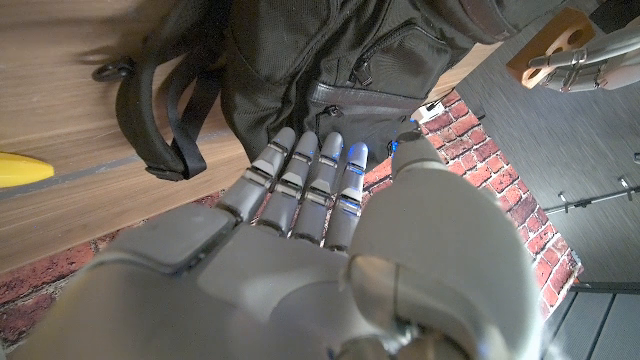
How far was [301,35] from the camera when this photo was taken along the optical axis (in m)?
0.167

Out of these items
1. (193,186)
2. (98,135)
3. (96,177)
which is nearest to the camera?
(98,135)

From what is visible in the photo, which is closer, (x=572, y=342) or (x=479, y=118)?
(x=572, y=342)

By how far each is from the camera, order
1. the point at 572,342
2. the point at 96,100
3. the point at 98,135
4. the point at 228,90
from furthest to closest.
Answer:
the point at 572,342 > the point at 98,135 > the point at 96,100 > the point at 228,90

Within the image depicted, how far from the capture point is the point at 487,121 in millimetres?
1894

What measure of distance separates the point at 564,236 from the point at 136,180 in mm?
2594

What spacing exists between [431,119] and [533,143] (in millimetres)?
1340

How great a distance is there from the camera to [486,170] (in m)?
0.942

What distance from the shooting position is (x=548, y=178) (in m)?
1.696

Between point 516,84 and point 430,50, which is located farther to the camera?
point 516,84

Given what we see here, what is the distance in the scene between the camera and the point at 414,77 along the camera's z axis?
11.68 inches

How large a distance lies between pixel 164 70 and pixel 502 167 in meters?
1.214

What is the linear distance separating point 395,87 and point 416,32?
0.283 ft

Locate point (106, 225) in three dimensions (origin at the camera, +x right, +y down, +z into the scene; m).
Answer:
(-0.449, 0.072, 0.458)

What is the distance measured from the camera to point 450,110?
103.2 centimetres

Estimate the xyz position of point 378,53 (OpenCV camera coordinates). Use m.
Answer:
(0.053, -0.121, 0.217)

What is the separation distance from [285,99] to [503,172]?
1.115 meters

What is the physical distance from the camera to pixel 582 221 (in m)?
1.627

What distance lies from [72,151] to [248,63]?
26.9 cm

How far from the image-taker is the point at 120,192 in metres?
0.388

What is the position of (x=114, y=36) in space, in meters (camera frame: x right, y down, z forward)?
(-0.183, -0.122, 0.194)

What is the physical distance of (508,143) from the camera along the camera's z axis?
1824mm

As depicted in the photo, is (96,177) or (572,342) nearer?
(96,177)
